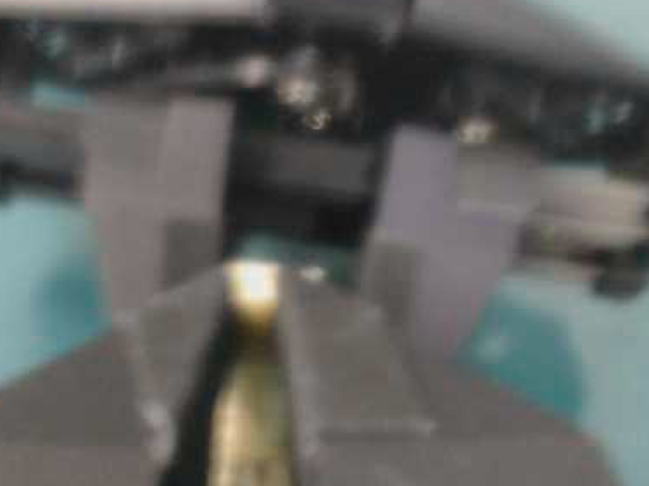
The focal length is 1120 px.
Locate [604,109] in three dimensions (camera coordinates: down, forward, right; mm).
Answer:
(-27, 229, 56)

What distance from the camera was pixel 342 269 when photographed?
263mm

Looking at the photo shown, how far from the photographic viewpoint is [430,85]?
0.753ft

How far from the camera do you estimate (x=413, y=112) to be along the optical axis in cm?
23.5

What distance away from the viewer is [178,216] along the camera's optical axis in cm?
19.8

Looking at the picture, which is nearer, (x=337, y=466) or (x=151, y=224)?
(x=337, y=466)

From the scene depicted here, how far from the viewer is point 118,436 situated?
0.09 metres

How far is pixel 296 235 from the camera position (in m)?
0.23

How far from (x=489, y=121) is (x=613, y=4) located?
13.5 centimetres

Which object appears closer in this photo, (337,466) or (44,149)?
(337,466)

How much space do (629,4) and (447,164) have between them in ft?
0.55

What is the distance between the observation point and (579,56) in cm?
21.5

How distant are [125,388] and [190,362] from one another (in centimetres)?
1.1

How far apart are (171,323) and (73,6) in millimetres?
109

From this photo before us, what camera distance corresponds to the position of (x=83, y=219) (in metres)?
0.27

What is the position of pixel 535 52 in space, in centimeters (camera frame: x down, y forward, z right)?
(-3.6, 21.4, 4.0)

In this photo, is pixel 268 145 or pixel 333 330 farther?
pixel 268 145

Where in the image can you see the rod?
(256, 286)
